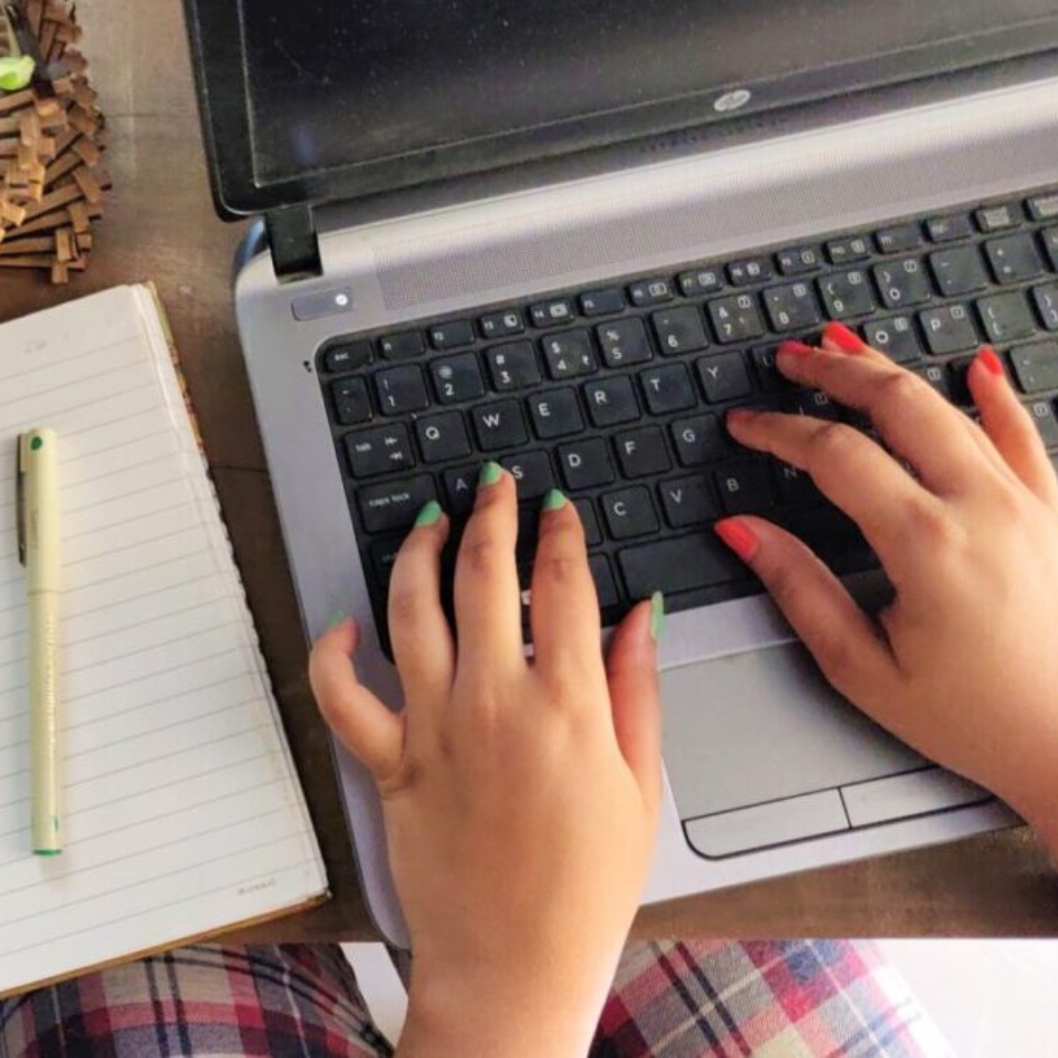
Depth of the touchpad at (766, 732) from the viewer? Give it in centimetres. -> 50.4 centimetres.
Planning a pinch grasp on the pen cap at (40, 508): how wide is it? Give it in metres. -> 0.012 metres.
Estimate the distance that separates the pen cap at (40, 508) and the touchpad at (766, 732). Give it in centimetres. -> 24.7 centimetres.
